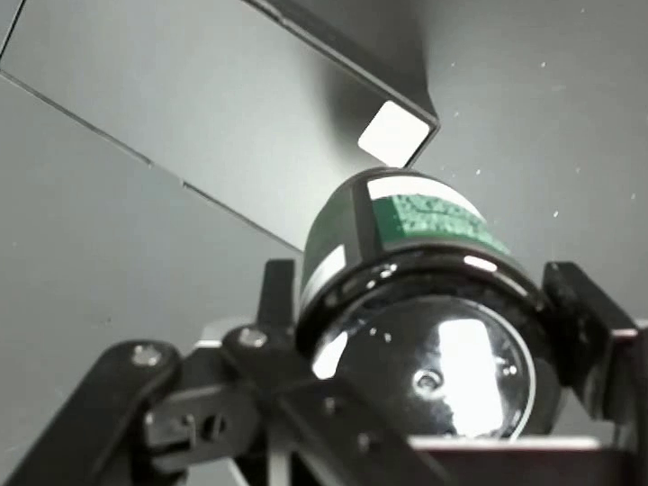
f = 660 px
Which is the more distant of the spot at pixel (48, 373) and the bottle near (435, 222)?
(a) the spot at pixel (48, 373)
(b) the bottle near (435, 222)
a
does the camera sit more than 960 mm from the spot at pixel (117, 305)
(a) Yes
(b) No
b
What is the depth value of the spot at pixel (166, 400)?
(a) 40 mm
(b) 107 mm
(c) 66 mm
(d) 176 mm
b
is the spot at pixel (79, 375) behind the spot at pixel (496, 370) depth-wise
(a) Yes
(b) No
a
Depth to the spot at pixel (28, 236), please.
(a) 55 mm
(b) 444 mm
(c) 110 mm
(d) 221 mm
b
